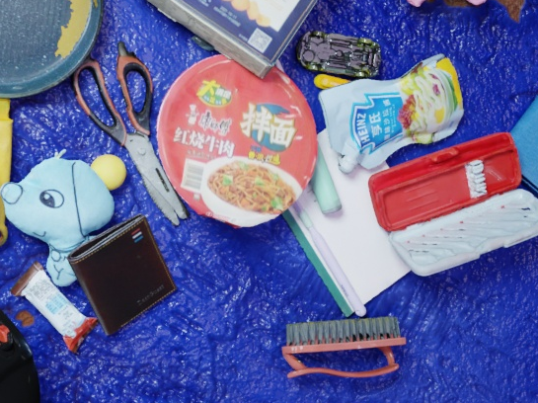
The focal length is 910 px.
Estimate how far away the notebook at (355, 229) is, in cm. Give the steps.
Edge pixels: (317, 134), (407, 273)
Actual size across the view ~ 20.3 cm
Size in the image = sqrt((407 - 317)**2 + (273 - 134)**2) = 166 px
Depth = focal length * actual size / size in the image = 910 * 20.3 / 166 = 111.3 cm
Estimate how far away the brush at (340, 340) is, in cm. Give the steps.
Edge pixels: (282, 351), (405, 343)
Actual size across the view ~ 14.6 cm
Size in the image = sqrt((405 - 282)**2 + (351 - 343)**2) = 123 px
Depth = focal length * actual size / size in the image = 910 * 14.6 / 123 = 108.0 cm
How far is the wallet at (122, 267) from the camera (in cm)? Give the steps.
Edge pixels: (101, 233), (143, 313)
Actual size across the view ~ 9.9 cm
Size in the image = sqrt((143 - 101)**2 + (313 - 233)**2) = 90 px
Depth = focal length * actual size / size in the image = 910 * 9.9 / 90 = 100.1 cm
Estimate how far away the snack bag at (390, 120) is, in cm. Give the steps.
Edge pixels: (324, 132), (461, 90)
Actual size across the view ~ 17.3 cm
Size in the image = sqrt((461 - 324)**2 + (132 - 90)**2) = 143 px
Depth = focal length * actual size / size in the image = 910 * 17.3 / 143 = 110.1 cm
